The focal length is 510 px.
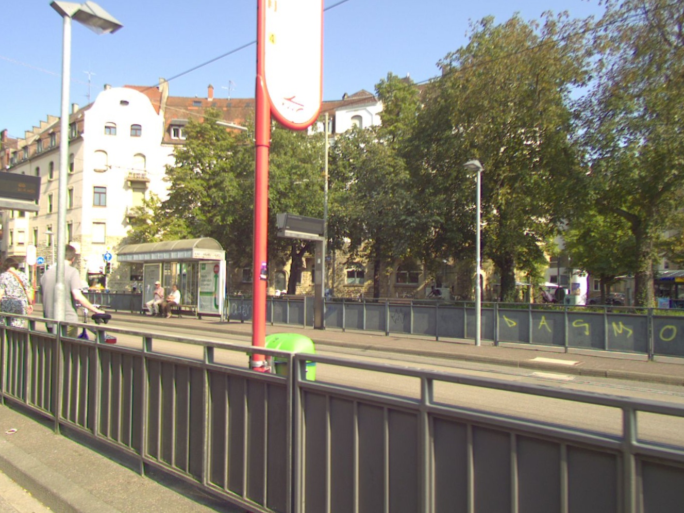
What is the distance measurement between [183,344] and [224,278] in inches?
228

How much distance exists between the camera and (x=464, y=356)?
406 inches

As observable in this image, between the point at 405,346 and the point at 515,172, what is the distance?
13140 mm

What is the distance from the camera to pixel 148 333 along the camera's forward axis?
1489 cm

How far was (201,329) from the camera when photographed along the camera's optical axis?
50.3ft

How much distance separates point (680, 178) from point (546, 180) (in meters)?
3.82

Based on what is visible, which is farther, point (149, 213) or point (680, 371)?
point (149, 213)

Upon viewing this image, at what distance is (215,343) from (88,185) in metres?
41.4

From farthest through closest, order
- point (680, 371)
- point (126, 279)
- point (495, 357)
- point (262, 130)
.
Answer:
point (126, 279) → point (495, 357) → point (680, 371) → point (262, 130)

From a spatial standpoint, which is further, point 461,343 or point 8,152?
point 8,152

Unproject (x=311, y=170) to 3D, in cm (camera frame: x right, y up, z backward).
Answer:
(-187, 498, -3068)

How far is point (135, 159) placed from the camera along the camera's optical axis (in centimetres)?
4906

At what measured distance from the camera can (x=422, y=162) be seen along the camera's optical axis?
23279 millimetres

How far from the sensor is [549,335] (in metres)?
11.3

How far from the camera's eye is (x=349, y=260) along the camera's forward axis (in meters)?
30.9

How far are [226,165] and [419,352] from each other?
2565 cm

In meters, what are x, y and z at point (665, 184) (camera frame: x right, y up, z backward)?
(10.32, 2.26, -17.97)

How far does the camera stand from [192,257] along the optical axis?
16.8 metres

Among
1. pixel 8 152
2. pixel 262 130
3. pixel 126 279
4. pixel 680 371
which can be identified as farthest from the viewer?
pixel 8 152

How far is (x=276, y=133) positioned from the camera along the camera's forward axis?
9.56 feet

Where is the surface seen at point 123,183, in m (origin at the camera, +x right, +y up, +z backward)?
(-21.41, 6.95, -48.35)

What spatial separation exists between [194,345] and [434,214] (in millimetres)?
12518

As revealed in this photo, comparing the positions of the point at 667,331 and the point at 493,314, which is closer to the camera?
the point at 667,331
